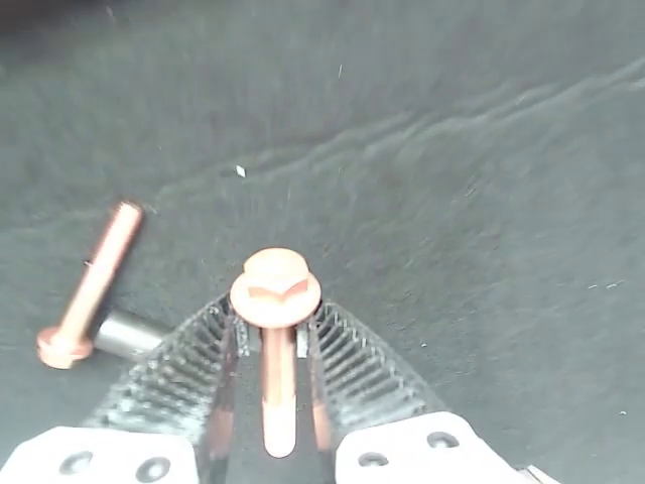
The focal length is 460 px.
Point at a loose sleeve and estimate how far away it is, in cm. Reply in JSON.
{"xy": [132, 331], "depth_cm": 19.8}
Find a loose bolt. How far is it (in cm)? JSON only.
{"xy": [89, 287], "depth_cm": 18.5}
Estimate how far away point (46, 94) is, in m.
0.174
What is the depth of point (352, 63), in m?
0.186
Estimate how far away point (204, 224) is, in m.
0.196
